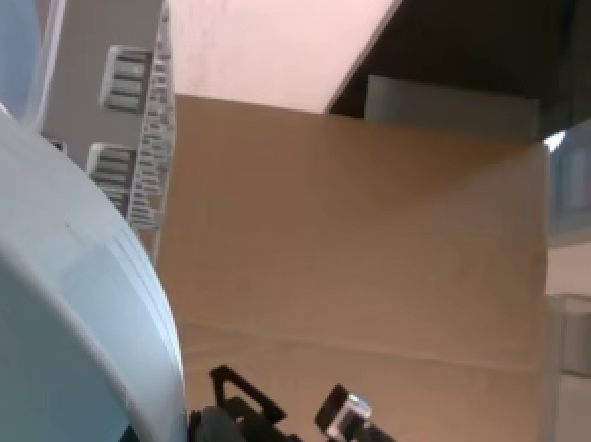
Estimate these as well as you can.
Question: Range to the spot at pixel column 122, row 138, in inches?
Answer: 23.0 inches

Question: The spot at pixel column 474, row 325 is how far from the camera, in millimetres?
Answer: 1213 millimetres

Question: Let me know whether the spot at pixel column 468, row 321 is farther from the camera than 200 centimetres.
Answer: no

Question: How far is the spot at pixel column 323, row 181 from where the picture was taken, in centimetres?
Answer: 121.5 centimetres

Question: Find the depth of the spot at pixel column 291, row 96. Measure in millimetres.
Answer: 1156 millimetres

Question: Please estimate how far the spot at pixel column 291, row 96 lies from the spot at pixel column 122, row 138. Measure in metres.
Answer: 0.608 metres

